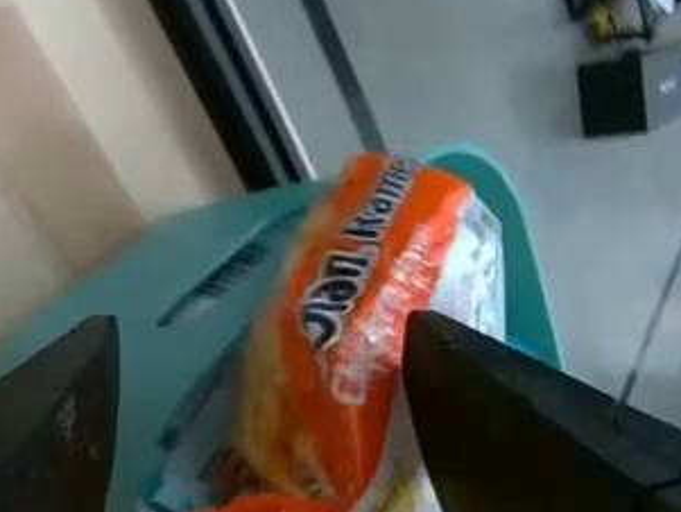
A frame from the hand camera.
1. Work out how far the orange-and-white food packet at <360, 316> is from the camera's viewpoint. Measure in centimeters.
roughly 11.9 centimeters
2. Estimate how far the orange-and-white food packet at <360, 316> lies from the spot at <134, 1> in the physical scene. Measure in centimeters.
roughly 20.2 centimeters
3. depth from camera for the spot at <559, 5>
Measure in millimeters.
roughly 2731 millimeters
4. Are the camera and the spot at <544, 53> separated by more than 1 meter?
yes
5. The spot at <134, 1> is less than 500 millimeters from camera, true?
yes
